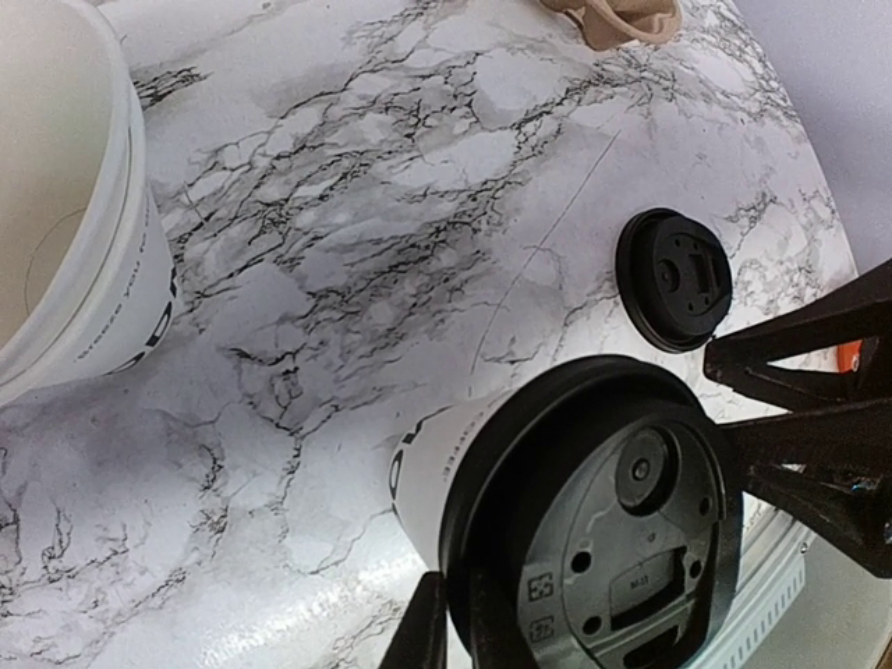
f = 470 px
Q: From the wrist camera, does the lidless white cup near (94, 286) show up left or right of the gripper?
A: left
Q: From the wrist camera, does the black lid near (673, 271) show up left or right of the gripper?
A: right
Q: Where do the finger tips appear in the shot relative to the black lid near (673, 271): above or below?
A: below
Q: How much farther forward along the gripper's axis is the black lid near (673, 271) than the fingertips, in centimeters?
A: 17.8
